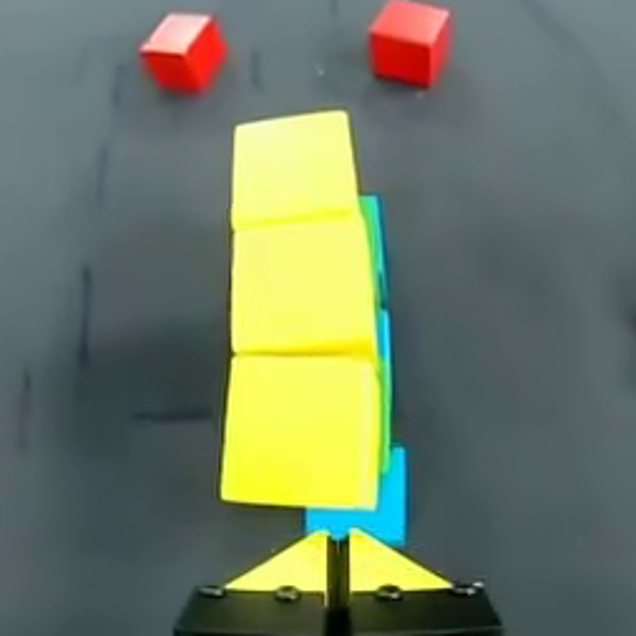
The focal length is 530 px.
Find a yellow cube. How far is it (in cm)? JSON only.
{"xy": [302, 413], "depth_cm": 10.6}
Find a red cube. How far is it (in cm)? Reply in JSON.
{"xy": [408, 36], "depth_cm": 21.1}
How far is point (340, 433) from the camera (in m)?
0.104
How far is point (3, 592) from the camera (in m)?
0.185
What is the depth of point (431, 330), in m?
0.201
